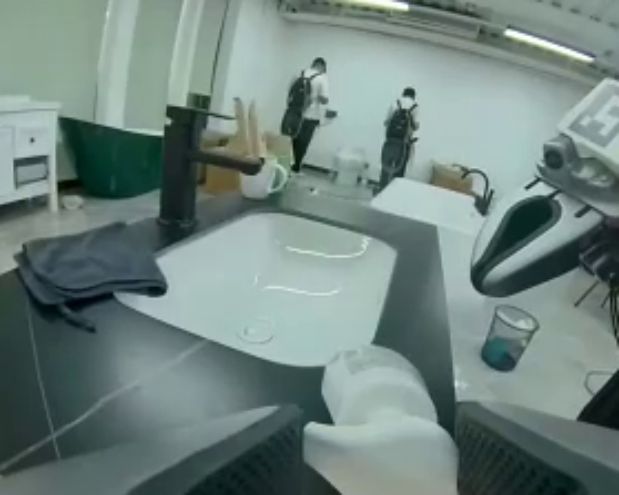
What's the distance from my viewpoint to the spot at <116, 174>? Roughly 2610 mm.
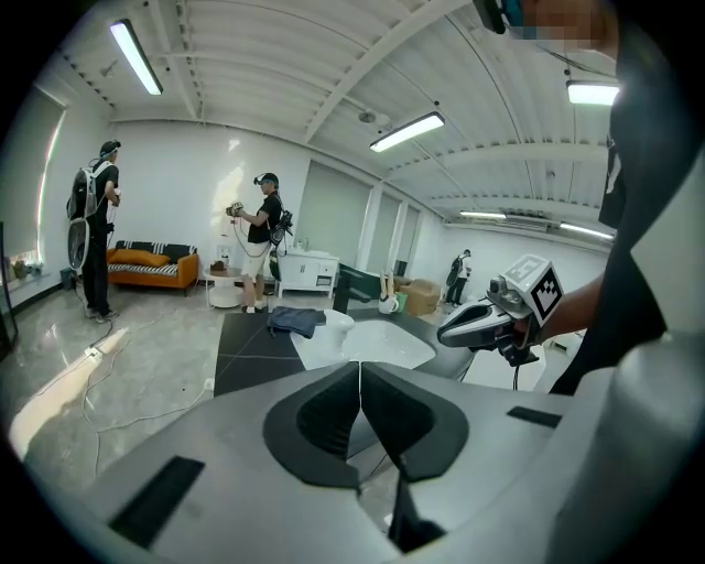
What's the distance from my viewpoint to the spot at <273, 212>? Roughly 1564 mm.
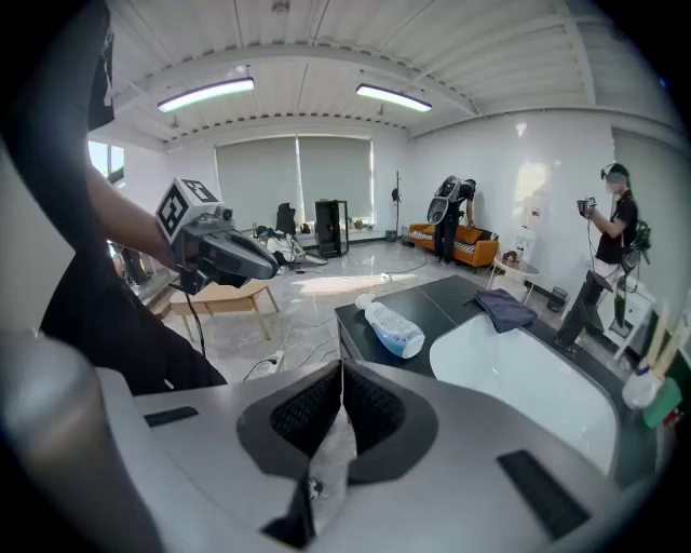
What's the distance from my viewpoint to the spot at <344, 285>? Roughly 2086 mm.
